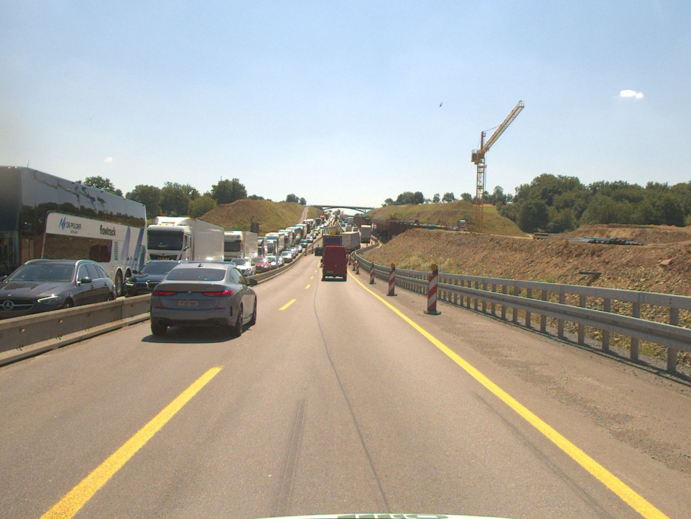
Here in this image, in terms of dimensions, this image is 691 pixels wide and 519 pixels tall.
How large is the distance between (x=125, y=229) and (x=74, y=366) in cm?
1971

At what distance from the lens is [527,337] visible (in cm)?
1544

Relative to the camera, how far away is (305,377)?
30.8 feet

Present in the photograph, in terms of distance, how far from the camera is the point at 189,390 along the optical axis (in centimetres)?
831

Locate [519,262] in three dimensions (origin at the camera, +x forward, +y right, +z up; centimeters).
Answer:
(4625, 1159, -20)

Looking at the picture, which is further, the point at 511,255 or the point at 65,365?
the point at 511,255

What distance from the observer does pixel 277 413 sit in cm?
703

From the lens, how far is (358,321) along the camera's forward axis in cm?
1854

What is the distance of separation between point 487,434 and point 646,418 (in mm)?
1952

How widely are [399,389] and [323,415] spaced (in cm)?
175

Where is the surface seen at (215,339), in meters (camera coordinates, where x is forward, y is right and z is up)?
(13.87, -2.58, -1.51)

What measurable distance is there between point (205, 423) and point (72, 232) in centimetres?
1804

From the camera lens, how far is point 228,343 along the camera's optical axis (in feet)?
43.6

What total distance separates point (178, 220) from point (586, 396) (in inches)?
1501

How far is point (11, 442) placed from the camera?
5911 mm

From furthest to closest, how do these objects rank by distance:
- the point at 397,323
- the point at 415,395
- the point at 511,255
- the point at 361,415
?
the point at 511,255 → the point at 397,323 → the point at 415,395 → the point at 361,415

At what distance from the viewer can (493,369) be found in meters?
10.4

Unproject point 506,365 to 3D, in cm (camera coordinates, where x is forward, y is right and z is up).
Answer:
(1088, 253, -157)

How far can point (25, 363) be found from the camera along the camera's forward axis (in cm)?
1033

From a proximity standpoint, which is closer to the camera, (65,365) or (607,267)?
(65,365)

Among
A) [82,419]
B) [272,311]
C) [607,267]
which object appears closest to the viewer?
[82,419]

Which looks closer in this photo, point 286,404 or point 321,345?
point 286,404

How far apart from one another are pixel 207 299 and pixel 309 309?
1115 centimetres
